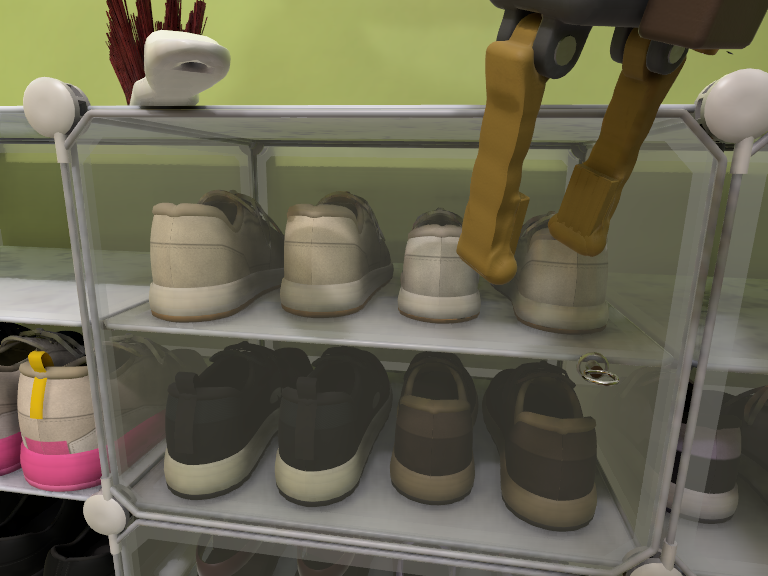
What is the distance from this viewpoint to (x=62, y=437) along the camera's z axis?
0.41m

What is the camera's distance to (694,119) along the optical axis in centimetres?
26.9

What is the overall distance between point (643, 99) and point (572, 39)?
0.217ft

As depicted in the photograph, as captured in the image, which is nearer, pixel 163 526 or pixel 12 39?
pixel 163 526

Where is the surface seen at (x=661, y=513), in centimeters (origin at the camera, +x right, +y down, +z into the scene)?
(18.9, 15.3, 32.4)

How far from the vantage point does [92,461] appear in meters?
0.42

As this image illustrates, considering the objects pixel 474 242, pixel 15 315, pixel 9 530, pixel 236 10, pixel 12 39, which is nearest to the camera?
pixel 474 242

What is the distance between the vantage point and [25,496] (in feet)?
1.81

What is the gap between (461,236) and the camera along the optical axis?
0.698 ft

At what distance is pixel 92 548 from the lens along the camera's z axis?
0.53 meters

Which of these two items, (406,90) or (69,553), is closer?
(69,553)

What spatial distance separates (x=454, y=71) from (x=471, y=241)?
0.49 m

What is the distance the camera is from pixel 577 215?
235 millimetres

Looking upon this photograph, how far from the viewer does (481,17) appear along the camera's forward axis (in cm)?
59.6

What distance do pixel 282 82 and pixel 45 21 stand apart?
0.36 metres

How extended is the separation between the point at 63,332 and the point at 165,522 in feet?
1.35

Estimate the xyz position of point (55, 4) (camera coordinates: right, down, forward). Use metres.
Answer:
(-0.462, -0.399, 0.671)

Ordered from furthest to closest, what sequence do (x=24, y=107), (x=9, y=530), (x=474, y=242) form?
(x=9, y=530)
(x=24, y=107)
(x=474, y=242)

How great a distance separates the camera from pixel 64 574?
1.481ft

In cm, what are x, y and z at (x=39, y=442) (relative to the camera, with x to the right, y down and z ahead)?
(-29.5, 13.2, 40.8)

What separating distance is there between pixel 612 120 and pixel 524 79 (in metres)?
0.08

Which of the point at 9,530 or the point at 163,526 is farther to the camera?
the point at 9,530

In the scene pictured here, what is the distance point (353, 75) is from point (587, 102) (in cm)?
30.2
